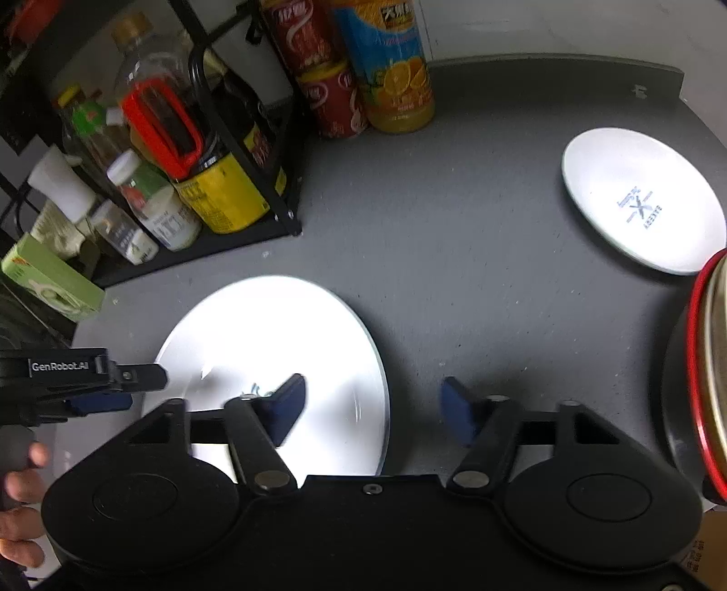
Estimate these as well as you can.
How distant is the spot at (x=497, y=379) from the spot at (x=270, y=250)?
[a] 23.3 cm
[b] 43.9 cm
[a]
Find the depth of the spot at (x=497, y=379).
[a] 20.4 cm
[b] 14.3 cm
[a]
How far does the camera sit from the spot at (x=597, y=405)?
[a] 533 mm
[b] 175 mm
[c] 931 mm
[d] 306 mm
[b]
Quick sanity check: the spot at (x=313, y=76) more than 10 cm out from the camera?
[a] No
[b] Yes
[b]
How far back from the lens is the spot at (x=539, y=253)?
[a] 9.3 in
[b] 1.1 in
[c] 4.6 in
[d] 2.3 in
[a]
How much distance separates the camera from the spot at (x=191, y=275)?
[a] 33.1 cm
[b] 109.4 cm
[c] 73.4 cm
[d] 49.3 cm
[a]
